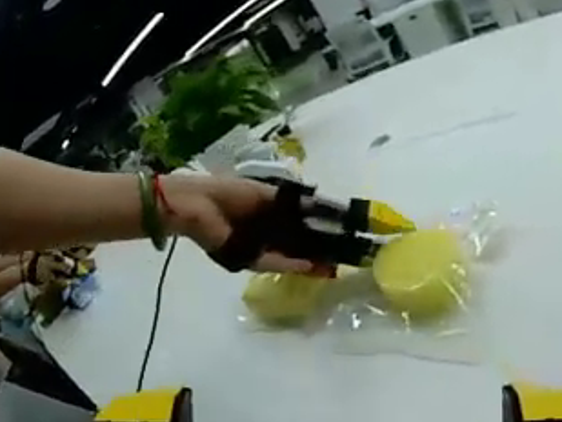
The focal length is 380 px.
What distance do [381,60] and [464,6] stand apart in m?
0.95

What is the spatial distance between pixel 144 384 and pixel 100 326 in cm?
39.6

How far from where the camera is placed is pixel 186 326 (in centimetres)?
54.8

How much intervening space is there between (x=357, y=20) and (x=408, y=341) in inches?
138.79

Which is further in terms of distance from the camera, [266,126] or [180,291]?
[266,126]

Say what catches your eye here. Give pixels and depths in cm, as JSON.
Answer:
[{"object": "bagged round yellow silicone block", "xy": [421, 271], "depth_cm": 29.0}]

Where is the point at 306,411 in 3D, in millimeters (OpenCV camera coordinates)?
(16, 167, 290)

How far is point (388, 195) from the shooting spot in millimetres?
503

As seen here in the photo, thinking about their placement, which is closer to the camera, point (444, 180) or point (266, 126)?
point (444, 180)

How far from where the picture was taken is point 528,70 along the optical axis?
22.15 inches

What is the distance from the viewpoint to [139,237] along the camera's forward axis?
1.105 ft

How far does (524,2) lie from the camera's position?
203.4 cm

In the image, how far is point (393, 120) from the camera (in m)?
0.73

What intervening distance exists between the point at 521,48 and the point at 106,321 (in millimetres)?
1129

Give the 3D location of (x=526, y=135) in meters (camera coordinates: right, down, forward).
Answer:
(0.307, -0.100, 0.410)

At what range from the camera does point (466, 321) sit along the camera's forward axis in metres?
0.26

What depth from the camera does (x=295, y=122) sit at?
1.27 m

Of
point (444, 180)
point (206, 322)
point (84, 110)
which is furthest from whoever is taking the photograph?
point (84, 110)
